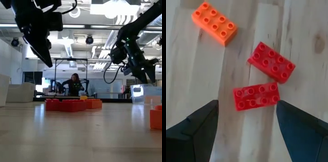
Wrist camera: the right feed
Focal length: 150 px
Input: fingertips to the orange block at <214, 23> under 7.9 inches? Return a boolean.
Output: True
